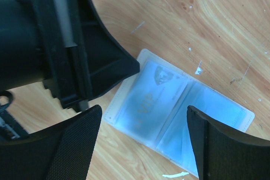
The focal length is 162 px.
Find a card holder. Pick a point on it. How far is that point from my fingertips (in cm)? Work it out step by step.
Where the fingertips would meet: pixel (143, 110), depth ≈ 14.9 cm
Card holder: pixel (244, 113), depth ≈ 19.4 cm
Ahead = object depth − fingertip depth = 19.4 − 14.9 = 4.5 cm
Right of the fingertips ≈ 12.1 cm
Down from the fingertips ≈ 1.1 cm
Distance = √(ahead² + right² + down²) = √(4.5² + 12.1² + 1.1²) = 13.0 cm
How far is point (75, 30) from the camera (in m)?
0.102
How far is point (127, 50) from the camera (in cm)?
20.7
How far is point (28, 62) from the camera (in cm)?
9.5
